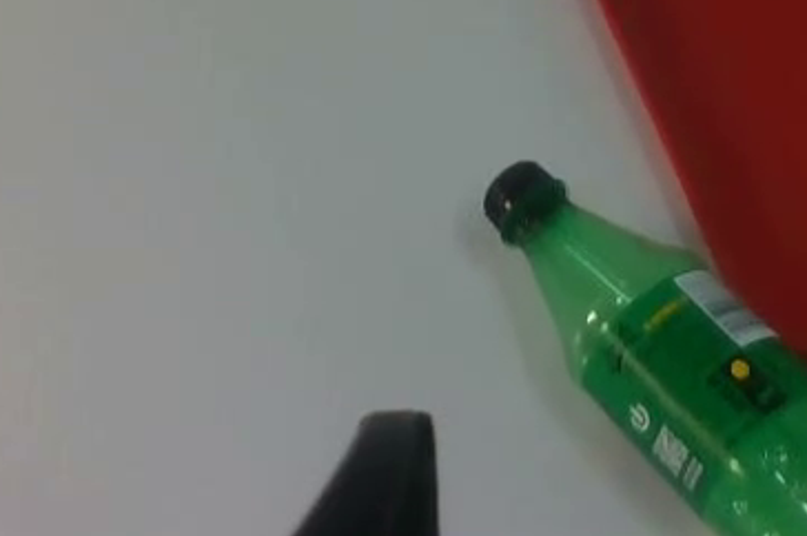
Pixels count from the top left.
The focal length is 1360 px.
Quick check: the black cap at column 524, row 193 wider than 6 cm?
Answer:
No.
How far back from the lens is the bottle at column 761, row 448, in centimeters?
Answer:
41.0 cm.
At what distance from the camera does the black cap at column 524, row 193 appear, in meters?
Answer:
0.499 m.
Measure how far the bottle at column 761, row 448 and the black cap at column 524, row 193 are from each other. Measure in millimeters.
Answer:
133 mm.
